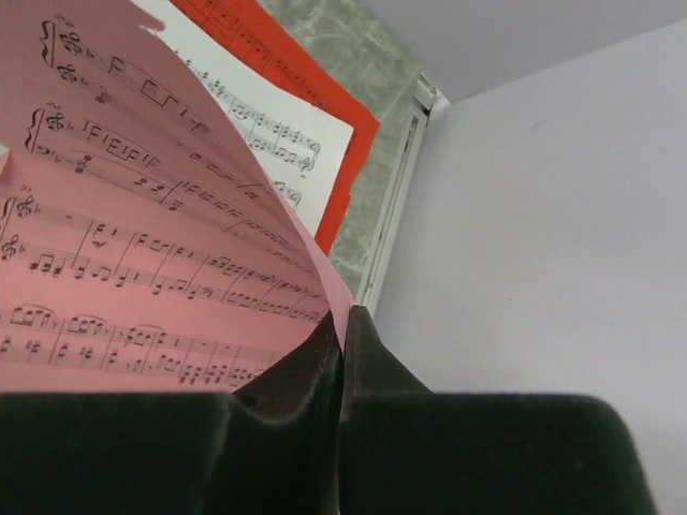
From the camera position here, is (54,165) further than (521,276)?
No

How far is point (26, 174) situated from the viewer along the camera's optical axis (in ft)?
0.657

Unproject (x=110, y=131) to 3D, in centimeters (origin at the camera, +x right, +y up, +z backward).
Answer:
(-9.1, 4.9, -18.5)

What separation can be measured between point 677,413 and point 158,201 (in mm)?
284

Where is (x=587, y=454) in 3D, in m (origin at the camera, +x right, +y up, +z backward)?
(0.016, -0.013, -0.030)

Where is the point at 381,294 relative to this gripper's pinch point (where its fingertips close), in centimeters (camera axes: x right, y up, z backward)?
(3.5, -1.7, -29.5)

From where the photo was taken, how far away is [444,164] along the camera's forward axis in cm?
45.6

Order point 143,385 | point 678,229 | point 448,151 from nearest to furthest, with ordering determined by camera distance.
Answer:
1. point 143,385
2. point 678,229
3. point 448,151

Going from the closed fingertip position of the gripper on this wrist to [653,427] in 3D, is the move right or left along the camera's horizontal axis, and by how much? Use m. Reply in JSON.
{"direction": "right", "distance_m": 0.169}

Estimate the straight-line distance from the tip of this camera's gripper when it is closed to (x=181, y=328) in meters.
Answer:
0.108

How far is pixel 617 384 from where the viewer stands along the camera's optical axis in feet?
0.879

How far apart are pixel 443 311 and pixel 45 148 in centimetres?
29.4

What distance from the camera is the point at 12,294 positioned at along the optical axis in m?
0.207

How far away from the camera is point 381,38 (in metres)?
0.417

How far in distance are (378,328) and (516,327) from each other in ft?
0.450

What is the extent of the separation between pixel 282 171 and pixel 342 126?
0.066 m

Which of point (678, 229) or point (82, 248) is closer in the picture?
point (82, 248)

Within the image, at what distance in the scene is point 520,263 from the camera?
34.9 cm

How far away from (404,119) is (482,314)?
195 mm

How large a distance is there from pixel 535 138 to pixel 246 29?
245 millimetres

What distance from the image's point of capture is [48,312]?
0.689ft

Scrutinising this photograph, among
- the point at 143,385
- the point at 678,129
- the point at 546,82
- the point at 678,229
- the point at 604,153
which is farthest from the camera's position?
the point at 546,82

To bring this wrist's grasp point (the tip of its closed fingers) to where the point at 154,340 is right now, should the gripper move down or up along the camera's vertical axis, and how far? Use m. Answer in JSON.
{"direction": "down", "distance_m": 0.021}

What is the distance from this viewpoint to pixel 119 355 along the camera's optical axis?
0.219 m

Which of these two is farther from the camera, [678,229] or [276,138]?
[276,138]

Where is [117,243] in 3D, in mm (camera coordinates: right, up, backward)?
(-100, 6, -210)

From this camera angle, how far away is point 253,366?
23.2 cm
